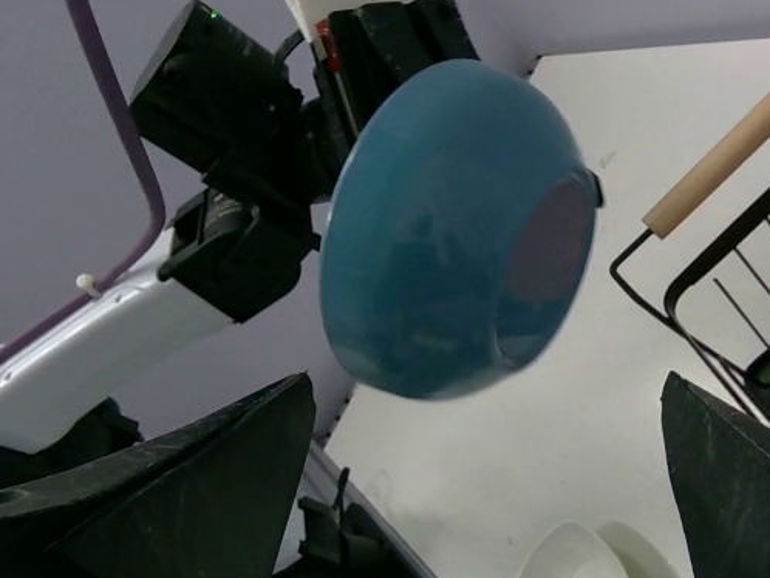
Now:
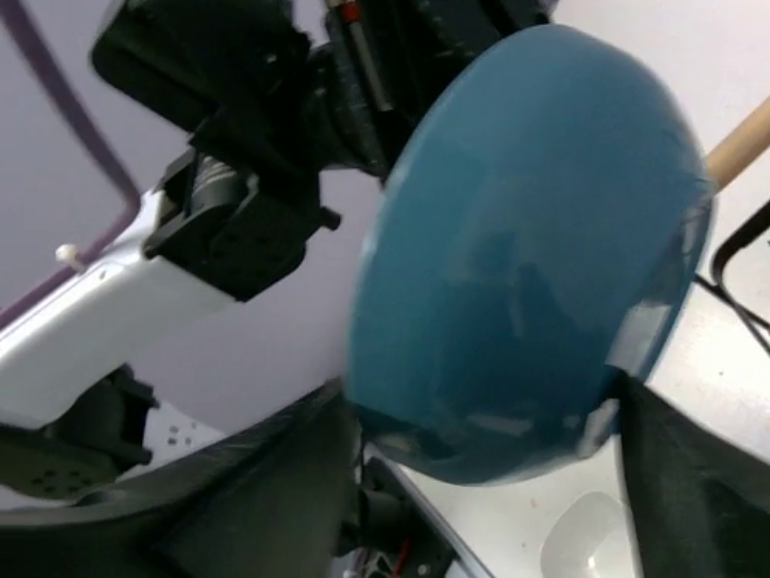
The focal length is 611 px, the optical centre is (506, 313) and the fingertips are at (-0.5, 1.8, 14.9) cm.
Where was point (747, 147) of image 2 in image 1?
[689, 196]
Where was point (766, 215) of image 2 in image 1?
[709, 256]
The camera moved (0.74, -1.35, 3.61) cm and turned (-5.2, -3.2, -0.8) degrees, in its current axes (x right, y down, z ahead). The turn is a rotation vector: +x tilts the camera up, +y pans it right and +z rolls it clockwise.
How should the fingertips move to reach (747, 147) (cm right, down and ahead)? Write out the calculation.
Same point in image 1: (689, 196)
Lens distortion: small, but there's too little parallax to triangulate reliably
Depth: about 29.6 cm
Right of the camera = (x - centre x) * depth / focal length = (747 - 506) * 29.6 / 611 = 11.7 cm
Down from the camera = (y - centre y) * depth / focal length = (147 - 313) * 29.6 / 611 = -8.0 cm
Offset = (right, down, depth) - fingertips = (11.7, -8.0, 29.6) - (-0.5, 1.8, 14.9) = (12.2, -9.8, 14.7) cm
If I closed now, would that point be between the fingertips? no
